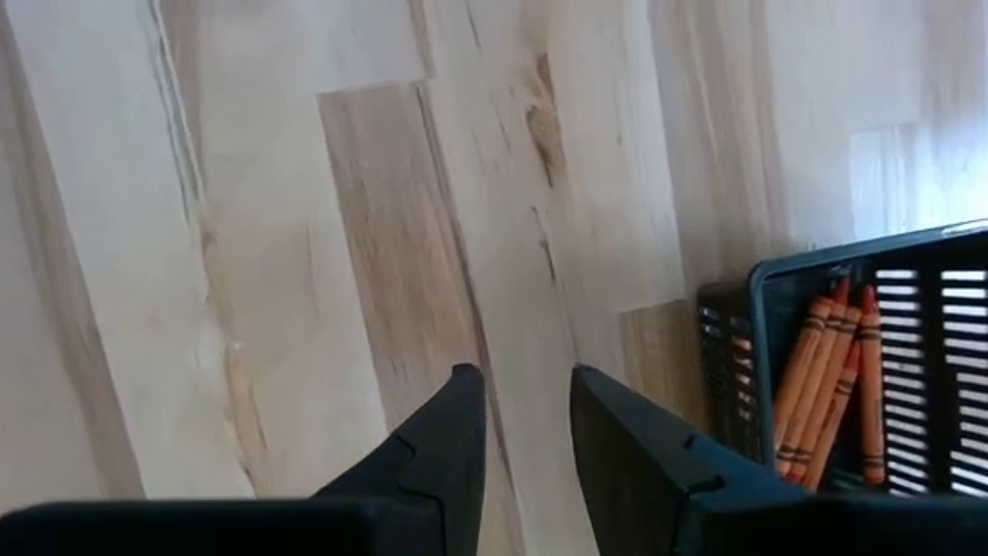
Advance the TCP 87 mm along its approach direction: would it remain short of the black bin at pixel (886, 356)? (yes/no) Yes
Does aligning the hand with the black bin at pixel (886, 356) involve moving right? (yes/no) Yes
